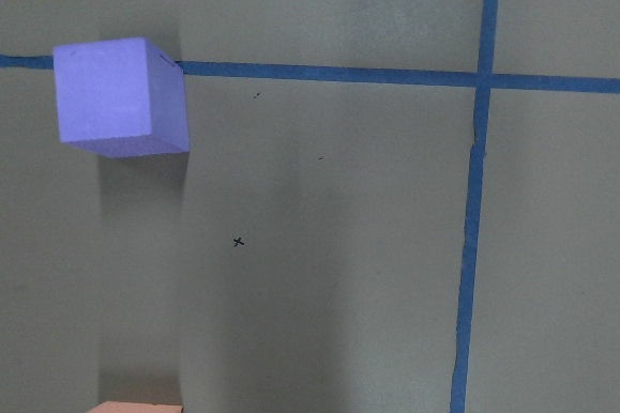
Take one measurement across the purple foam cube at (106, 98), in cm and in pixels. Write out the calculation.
Actual size ~ 8.2 cm
Edge pixels: (56, 103), (184, 92)
Size in pixels = sqrt((184 - 56)**2 + (103 - 92)**2) = 128 px
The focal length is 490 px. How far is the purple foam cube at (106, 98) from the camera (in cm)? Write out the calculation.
Depth = focal length * actual size / size in pixels = 490 * 8.2 / 128 = 31.4 cm
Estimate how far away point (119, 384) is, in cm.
37.0
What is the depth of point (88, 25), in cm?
36.4
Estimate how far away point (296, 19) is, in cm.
35.2
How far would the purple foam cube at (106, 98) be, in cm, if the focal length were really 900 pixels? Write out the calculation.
Depth = focal length * actual size / size in pixels = 900 * 8.2 / 128 = 57.7 cm
